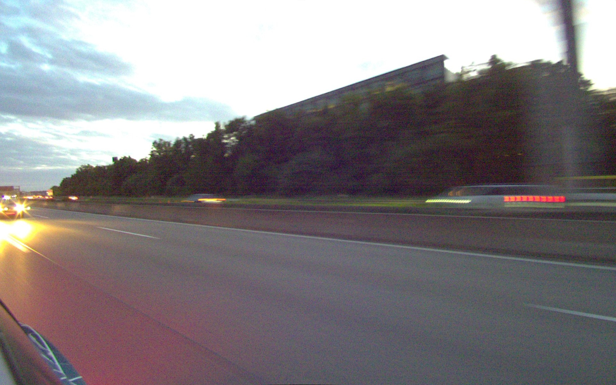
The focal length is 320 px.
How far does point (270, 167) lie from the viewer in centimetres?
5113

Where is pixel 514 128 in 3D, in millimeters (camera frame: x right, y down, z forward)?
(20011, -5822, 30389)

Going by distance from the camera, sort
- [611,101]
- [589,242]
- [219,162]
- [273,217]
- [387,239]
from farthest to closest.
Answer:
1. [219,162]
2. [611,101]
3. [273,217]
4. [387,239]
5. [589,242]

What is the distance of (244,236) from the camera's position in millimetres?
11699

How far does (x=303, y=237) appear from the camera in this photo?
441 inches

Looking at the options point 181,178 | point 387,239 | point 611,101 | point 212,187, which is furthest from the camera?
point 181,178

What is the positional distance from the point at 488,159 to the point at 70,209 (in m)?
45.6

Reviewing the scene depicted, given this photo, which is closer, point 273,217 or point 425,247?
point 425,247

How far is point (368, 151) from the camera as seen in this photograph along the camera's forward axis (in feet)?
134

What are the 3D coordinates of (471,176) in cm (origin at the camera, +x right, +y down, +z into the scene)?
(1813, -156, 3459)

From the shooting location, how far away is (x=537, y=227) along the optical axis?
7.58 m

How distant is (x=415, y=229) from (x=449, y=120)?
1265 inches

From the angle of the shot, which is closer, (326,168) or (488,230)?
(488,230)

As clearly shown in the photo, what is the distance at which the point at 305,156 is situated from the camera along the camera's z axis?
160ft

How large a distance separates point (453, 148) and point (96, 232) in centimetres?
3053

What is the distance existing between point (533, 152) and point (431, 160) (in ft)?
29.7

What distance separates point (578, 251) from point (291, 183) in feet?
132

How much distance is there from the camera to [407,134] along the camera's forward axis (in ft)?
126

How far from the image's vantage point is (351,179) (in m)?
41.5

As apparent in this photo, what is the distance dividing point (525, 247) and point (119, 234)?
13.7 m

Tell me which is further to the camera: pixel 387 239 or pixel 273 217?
pixel 273 217

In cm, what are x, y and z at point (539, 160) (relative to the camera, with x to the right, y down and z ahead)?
(2253, -284, 3053)

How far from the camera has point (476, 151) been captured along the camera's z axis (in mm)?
34438
